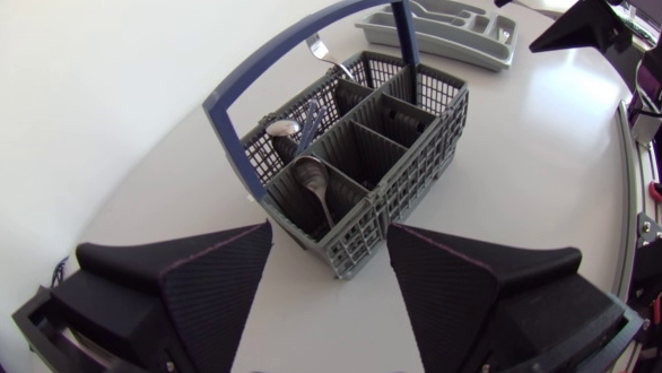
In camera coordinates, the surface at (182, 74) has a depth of 20.2 inches.
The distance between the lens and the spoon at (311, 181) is 8.7 inches.
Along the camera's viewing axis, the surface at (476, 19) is 18.1 inches out.
